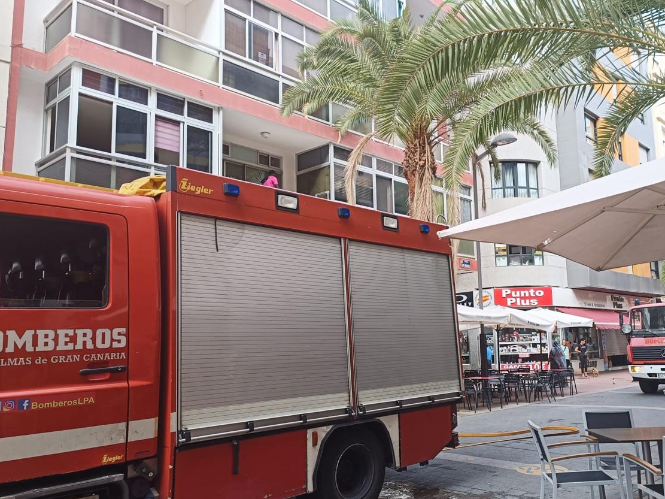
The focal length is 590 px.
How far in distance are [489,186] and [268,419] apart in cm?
2683

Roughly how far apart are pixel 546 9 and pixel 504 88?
2.57m

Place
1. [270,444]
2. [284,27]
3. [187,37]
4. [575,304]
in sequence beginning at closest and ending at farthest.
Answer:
1. [270,444]
2. [187,37]
3. [284,27]
4. [575,304]

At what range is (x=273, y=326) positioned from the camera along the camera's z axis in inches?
206

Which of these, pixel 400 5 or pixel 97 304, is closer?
pixel 97 304

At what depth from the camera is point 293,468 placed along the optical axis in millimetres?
5202

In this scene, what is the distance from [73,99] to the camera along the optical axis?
11.4 meters

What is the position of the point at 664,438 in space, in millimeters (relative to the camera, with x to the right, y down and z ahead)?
(2460, 1401, 4355)

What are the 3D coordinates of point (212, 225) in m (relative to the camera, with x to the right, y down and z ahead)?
(-1.01, -0.20, 4.91)

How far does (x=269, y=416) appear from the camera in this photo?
5009 millimetres

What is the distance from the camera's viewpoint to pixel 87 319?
4.14 metres

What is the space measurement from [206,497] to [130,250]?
6.54 feet

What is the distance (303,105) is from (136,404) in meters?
12.1

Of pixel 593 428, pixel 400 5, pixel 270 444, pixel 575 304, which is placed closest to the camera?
pixel 270 444

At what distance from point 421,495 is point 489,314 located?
30.6ft

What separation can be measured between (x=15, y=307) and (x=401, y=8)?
21.0 m

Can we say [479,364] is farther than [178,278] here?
Yes

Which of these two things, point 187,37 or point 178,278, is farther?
point 187,37

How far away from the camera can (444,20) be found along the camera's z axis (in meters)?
8.09

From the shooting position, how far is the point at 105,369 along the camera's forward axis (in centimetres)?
416

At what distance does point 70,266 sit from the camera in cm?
420

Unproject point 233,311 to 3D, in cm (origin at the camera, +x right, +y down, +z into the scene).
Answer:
(-84, 52, 493)

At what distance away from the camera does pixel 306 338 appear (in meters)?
5.49
